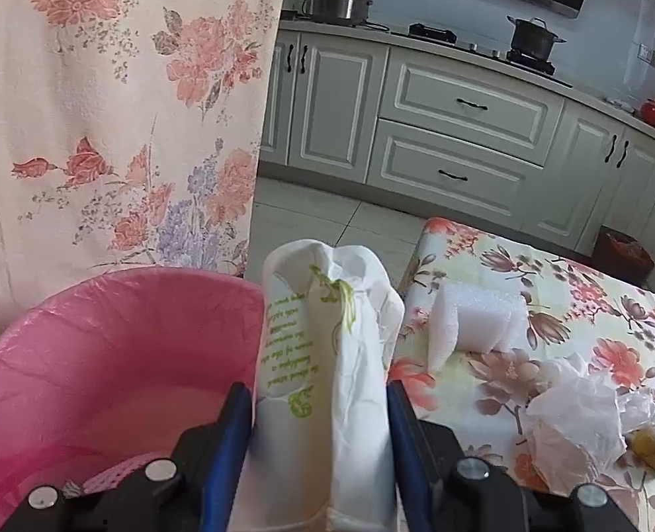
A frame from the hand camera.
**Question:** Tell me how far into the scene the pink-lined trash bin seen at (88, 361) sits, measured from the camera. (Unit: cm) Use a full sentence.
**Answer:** Along the camera's viewing axis, the pink-lined trash bin seen at (88, 361) is 26.8 centimeters out.

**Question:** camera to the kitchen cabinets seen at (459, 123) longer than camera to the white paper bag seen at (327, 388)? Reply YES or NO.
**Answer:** YES

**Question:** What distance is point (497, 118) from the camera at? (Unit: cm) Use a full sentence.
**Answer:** Along the camera's viewing axis, point (497, 118) is 148.0 centimeters out.

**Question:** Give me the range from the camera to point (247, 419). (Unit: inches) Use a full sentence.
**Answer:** In camera coordinates, point (247, 419) has a depth of 4.1 inches.

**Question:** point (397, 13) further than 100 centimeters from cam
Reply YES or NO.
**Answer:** YES

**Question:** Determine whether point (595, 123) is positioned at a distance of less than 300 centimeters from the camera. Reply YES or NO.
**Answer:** YES

